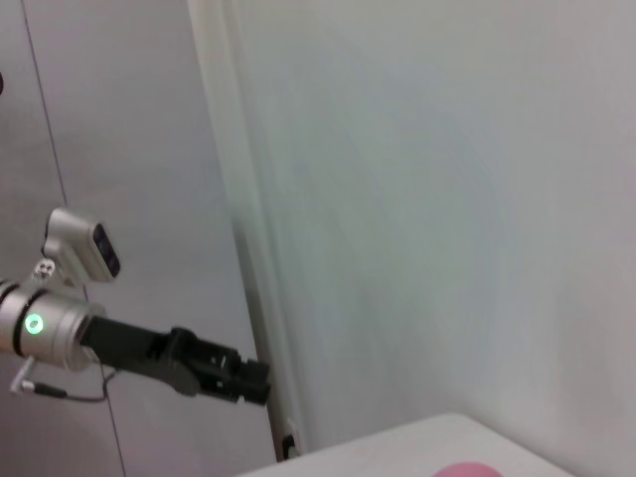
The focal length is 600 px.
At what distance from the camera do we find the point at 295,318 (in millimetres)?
1388

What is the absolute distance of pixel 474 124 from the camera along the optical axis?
2.123ft

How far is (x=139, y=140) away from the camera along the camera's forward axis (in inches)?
55.50

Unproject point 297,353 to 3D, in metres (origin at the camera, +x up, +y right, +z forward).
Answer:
(-0.268, -0.064, 1.431)

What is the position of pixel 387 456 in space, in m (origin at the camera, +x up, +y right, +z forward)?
(-0.250, 0.072, 0.699)

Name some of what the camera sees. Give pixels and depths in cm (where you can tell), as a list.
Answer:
- peach (467, 469)
- grey wall (417, 198): 78.4 cm

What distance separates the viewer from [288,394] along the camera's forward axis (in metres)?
1.590

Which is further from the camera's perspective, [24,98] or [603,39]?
[24,98]

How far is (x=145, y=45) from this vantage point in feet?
4.575

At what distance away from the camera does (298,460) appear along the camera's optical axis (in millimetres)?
734

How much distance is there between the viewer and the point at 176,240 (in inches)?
57.36

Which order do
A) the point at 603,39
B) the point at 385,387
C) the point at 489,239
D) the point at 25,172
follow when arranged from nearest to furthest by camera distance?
the point at 603,39 → the point at 489,239 → the point at 385,387 → the point at 25,172

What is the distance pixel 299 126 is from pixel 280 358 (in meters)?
0.710

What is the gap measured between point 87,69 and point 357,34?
794mm

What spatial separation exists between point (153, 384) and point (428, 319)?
94.1 centimetres

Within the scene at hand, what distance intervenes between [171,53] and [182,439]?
95.9 cm

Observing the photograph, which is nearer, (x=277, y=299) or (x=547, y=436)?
(x=547, y=436)

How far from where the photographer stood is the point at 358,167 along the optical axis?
3.034 ft
